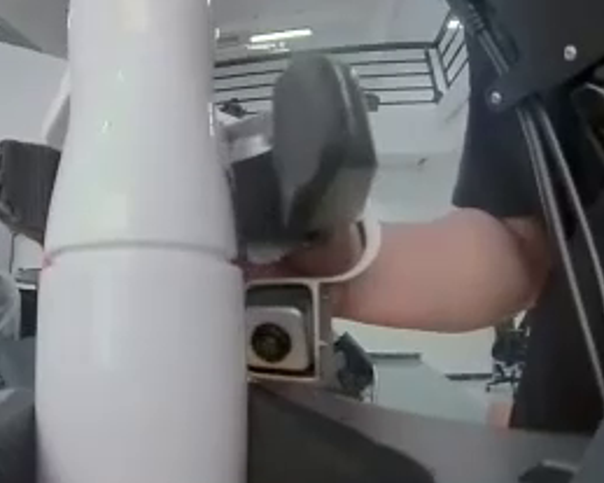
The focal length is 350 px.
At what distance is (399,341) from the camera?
23.648ft

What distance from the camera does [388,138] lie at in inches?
209.69

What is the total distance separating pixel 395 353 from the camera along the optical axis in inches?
283.21

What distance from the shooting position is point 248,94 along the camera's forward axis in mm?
5652

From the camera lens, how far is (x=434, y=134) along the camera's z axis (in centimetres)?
540.8

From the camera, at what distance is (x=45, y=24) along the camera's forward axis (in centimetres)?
547.3

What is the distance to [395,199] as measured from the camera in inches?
269.93

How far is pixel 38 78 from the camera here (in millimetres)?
3072

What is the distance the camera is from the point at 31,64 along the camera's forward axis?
3.074 meters
